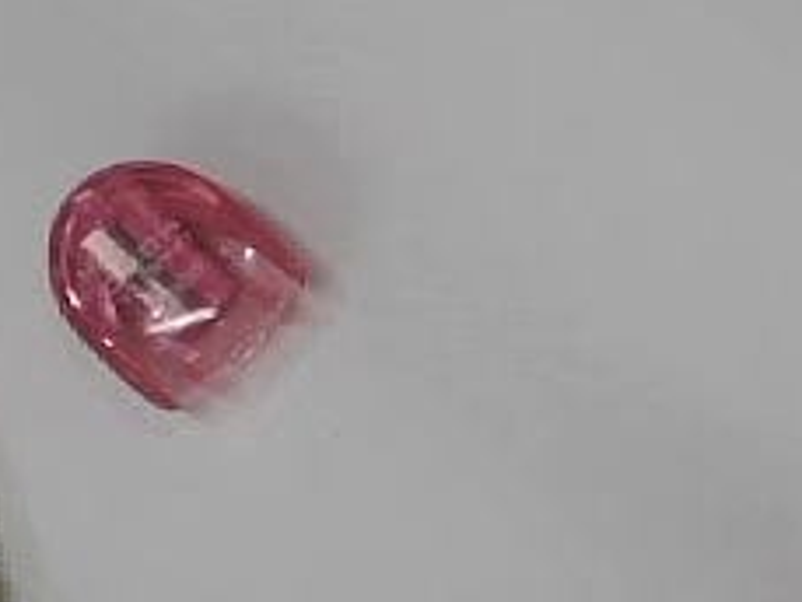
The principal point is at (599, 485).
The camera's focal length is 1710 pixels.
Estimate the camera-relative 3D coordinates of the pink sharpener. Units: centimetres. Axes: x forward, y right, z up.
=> [30.5, -7.5, 3.6]
